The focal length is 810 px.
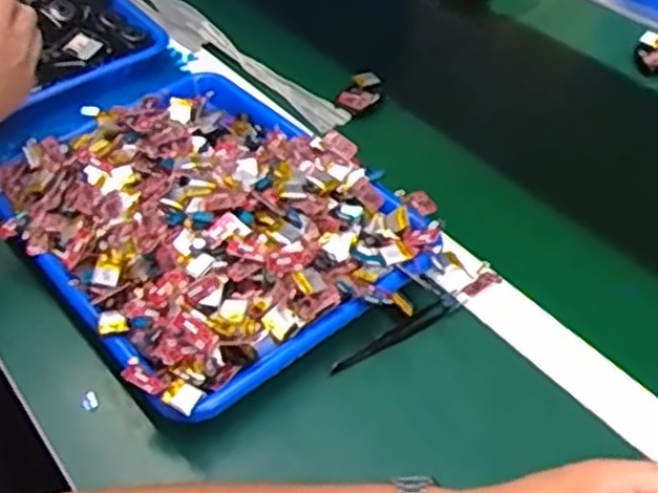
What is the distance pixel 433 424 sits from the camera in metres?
0.57

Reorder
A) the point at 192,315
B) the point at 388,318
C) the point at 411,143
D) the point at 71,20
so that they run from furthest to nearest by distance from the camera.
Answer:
the point at 71,20 > the point at 411,143 > the point at 388,318 > the point at 192,315

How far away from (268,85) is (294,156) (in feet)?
0.60

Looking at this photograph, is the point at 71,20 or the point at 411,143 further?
the point at 71,20

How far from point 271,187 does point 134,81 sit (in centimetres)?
27.8

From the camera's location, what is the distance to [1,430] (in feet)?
2.49

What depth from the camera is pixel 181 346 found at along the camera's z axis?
520mm

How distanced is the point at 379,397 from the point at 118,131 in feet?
1.03

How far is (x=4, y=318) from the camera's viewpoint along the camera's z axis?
0.61 metres

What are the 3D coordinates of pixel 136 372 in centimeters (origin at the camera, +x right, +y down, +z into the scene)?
(-12.5, 8.2, 52.4)

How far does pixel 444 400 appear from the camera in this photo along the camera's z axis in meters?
0.58

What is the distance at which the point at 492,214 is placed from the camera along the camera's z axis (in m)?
0.76

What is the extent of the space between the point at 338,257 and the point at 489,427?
0.16m

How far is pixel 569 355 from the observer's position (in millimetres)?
595

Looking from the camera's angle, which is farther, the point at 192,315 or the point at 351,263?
the point at 351,263

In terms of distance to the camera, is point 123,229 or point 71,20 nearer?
point 123,229

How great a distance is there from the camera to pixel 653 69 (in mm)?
804

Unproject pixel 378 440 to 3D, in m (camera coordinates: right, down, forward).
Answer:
(0.034, 0.135, 0.568)

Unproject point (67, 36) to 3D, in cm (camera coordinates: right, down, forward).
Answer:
(-26.9, -21.6, 82.8)

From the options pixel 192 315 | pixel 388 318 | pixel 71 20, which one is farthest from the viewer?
pixel 71 20

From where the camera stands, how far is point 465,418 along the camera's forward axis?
577 mm

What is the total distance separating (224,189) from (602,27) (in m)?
0.57

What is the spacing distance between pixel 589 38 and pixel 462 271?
18.45 inches
